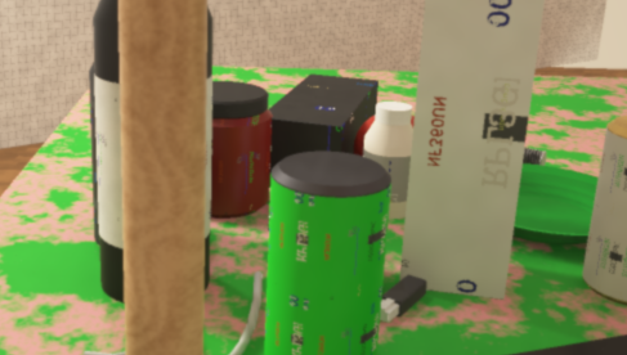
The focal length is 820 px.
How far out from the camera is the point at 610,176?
0.569 m

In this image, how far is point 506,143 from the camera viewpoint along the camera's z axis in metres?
0.544

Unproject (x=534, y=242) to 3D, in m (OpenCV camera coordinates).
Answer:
(0.179, 0.052, 0.679)

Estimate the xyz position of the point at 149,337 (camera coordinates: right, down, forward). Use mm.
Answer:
(-54, 53, 271)

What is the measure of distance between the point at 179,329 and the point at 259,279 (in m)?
0.303

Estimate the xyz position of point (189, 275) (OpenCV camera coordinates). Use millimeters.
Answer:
(-41, 32, 268)

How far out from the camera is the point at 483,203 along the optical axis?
560mm

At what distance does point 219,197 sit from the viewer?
0.675 m

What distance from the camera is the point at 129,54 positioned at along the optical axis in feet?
0.795

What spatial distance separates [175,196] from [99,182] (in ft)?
0.956

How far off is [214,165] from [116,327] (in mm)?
190

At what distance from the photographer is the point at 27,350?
1.582ft

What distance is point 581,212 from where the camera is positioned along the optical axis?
2.415ft

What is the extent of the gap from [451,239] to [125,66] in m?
0.368

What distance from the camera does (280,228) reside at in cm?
44.2

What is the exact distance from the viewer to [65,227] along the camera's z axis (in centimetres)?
65.4
